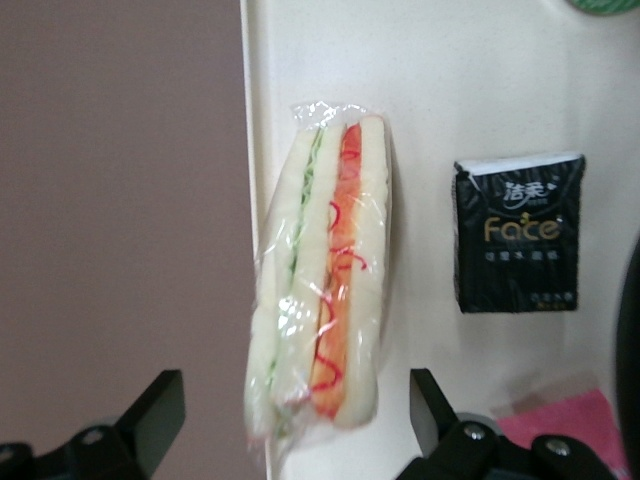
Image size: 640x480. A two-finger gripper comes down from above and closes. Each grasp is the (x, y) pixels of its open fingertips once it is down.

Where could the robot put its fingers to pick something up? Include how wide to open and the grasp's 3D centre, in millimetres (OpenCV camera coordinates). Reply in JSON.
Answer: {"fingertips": [[429, 234], [588, 227]], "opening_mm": 74, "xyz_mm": [90, -5, 190]}

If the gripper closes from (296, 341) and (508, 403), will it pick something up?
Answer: No

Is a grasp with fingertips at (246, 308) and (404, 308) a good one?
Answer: Yes

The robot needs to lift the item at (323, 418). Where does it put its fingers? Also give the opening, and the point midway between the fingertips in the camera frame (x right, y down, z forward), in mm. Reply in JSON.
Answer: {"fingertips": [[240, 255], [413, 260]], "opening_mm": 77, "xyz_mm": [-1, 7, 168]}

